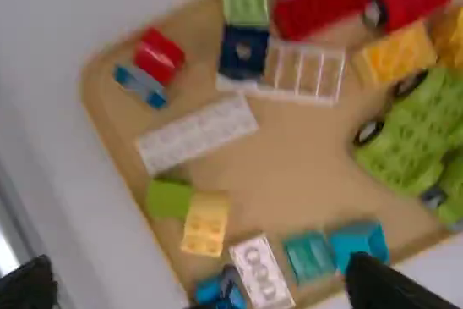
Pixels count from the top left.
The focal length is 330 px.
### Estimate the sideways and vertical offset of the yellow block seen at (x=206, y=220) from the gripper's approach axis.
right: 0.2 inches, down: 3.8 inches

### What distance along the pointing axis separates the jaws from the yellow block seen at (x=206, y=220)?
5.8 inches

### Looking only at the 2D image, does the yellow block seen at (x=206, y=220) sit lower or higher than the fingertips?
higher

